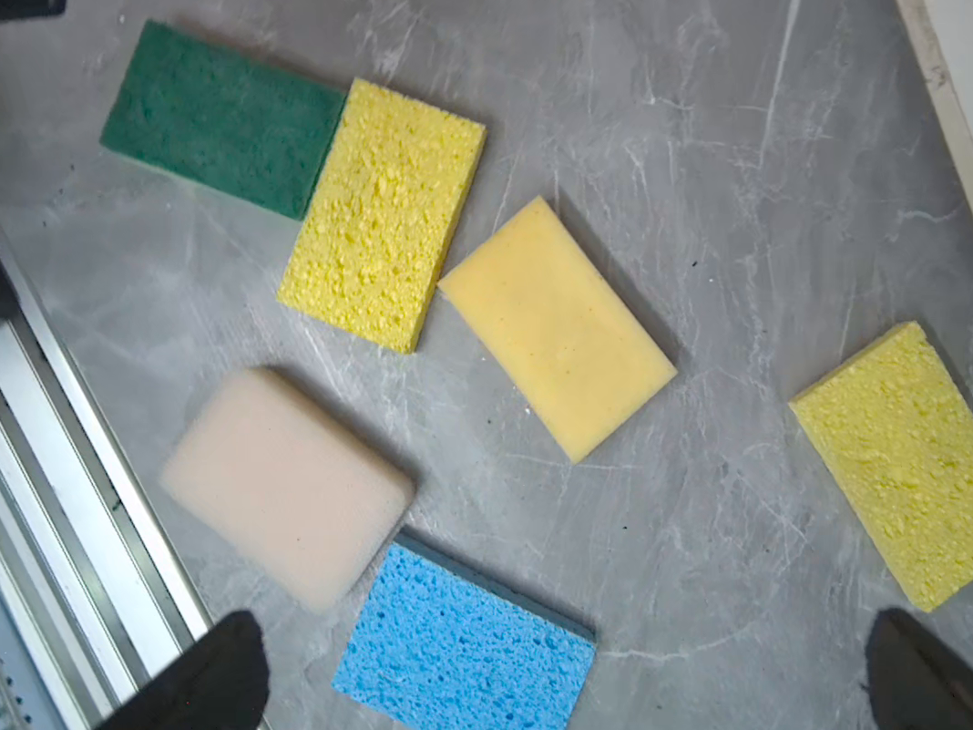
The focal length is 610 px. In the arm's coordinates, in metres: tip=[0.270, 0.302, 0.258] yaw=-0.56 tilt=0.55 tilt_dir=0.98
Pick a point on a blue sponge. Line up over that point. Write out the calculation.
Blue sponge: pixel (461, 660)
Spot straight below the gripper: (564, 441)
Offset right in the picture ≈ -0.053 m
Offset up in the picture ≈ -0.107 m
Picture right, in the arm's axes = (cos(yaw), sin(yaw)) = (cos(-0.56), sin(-0.56)) = (0.847, -0.531)
Picture up, in the arm's axes = (-sin(yaw), cos(yaw)) = (0.531, 0.847)
Move = offset right * picture right + offset up * picture up = -0.053 * (0.847, -0.531) + (-0.107) * (0.531, 0.847) = (-0.102, -0.062) m
Target = tip + move = (0.270, 0.302) + (-0.102, -0.062) = (0.168, 0.240) m
Length of the move = sqrt((-0.102)^2 + (-0.062)^2) = 0.119 m
Lined up already (within 0.02 m)? 0.119 >= 0.02, so no
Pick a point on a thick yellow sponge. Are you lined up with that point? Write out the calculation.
Thick yellow sponge: pixel (892, 428)
Spot straight below the gripper: (564, 441)
Offset right in the picture ≈ 0.176 m
Offset up in the picture ≈ 0.006 m
Picture right, in the arm's axes = (cos(yaw), sin(yaw)) = (cos(-0.56), sin(-0.56)) = (0.847, -0.531)
Picture up, in the arm's axes = (-sin(yaw), cos(yaw)) = (0.531, 0.847)
Move = offset right * picture right + offset up * picture up = 0.176 * (0.847, -0.531) + 0.006 * (0.531, 0.847) = (0.152, -0.088) m
Target = tip + move = (0.270, 0.302) + (0.152, -0.088) = (0.422, 0.214) m
Length of the move = sqrt(0.152^2 + (-0.088)^2) = 0.176 m
Lined up (within 0.02 m)? 0.176 >= 0.02, so no
